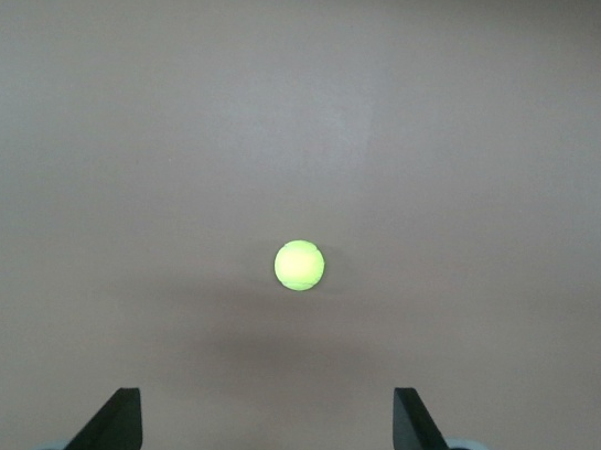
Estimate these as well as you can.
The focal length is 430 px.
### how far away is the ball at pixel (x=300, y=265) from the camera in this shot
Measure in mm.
It's roughly 547mm from the lens.

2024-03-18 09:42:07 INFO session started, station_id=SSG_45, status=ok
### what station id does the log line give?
the station id in the log is SSG_45.

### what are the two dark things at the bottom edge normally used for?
they look like gripper fingers, which are used for grasping and picking things up.

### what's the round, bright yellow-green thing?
looks like a tennis ball

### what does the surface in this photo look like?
it's a plain, smooth grey-brown surface with some soft shadows on it.

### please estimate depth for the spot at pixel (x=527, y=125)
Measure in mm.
Estimated at 580mm.

